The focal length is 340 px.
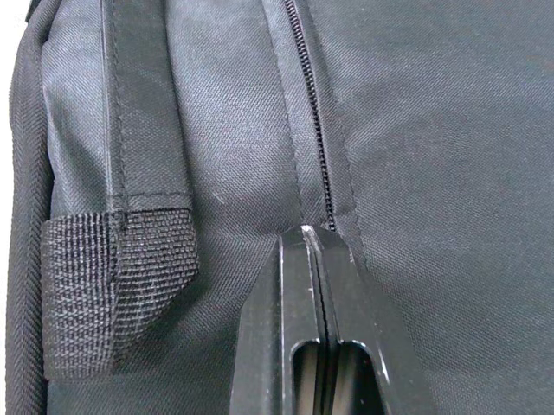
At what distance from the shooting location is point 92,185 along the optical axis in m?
0.09

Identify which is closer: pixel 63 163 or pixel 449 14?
pixel 63 163

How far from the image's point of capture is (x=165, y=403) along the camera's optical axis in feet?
0.29

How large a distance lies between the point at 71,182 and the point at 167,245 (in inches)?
1.24

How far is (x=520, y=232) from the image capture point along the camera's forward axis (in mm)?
107

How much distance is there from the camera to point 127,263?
8.2 cm

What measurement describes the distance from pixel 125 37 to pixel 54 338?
0.292 feet

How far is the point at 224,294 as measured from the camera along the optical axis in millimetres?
97

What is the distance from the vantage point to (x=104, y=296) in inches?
3.16

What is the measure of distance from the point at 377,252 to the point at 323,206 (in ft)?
0.07

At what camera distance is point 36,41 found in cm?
11.1

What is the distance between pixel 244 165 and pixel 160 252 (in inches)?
1.42

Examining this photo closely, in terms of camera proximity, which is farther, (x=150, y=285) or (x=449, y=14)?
(x=449, y=14)

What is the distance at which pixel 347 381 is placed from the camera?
6.2 centimetres

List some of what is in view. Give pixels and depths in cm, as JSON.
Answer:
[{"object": "strap handle", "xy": [121, 284], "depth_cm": 8.1}, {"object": "zip", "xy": [318, 130], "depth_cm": 10.6}]

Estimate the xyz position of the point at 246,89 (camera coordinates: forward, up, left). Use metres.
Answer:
(0.112, 0.038, 0.010)

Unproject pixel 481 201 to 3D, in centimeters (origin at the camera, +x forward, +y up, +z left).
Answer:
(10.9, 0.1, -6.5)
